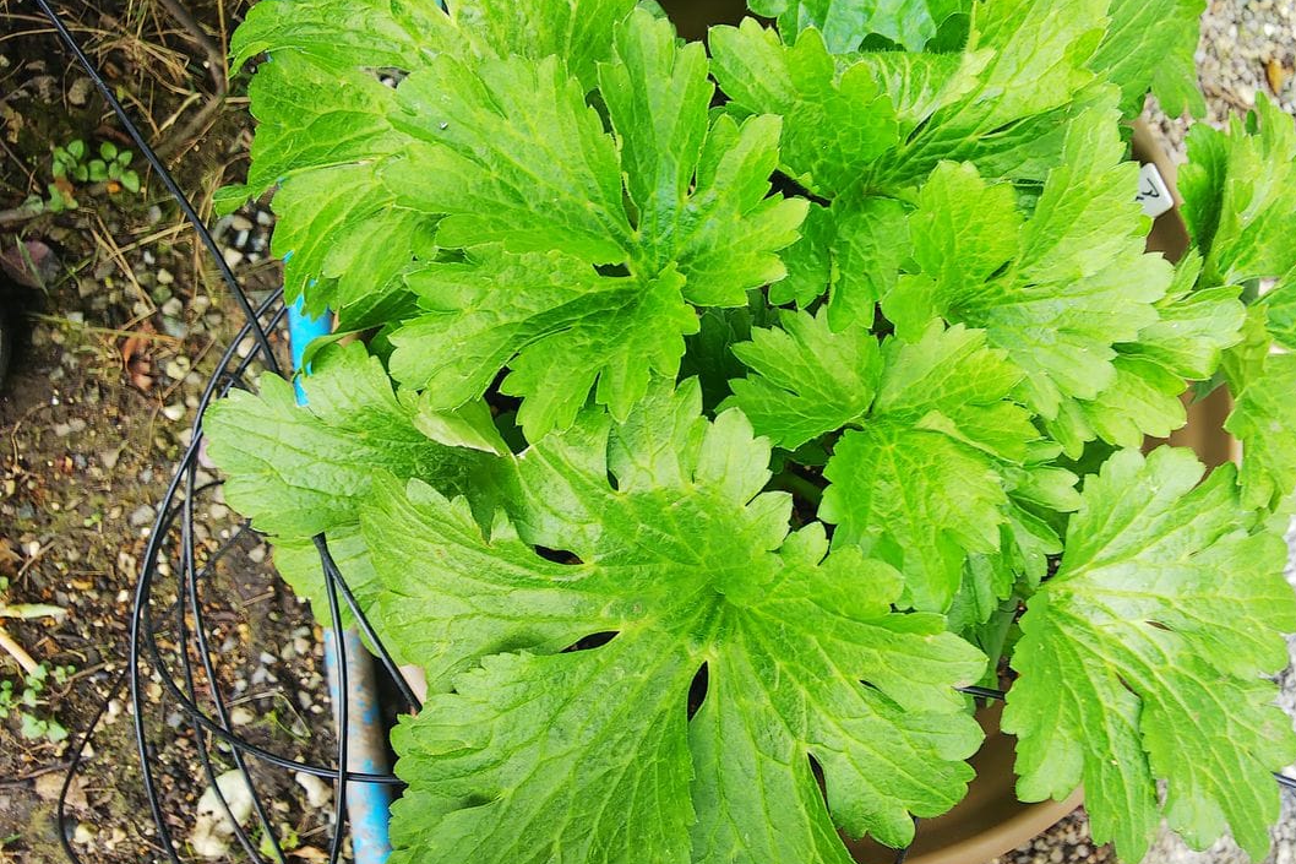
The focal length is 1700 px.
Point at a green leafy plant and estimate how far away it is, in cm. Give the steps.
Pixel: (86, 174)
Edges: (27, 199), (131, 157)
Size in pixels = √((131 - 27)² + (199 - 157)²) = 112 px
Physical size ≈ 5.0 cm
Distance from the camera = focal length × physical size / size in pixels = 1700 × 5.0 / 112 = 75.9 cm
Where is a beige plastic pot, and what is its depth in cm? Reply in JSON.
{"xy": [998, 751], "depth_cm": 61.2}
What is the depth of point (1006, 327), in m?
0.523
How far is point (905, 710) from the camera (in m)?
0.507
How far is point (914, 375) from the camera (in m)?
0.507
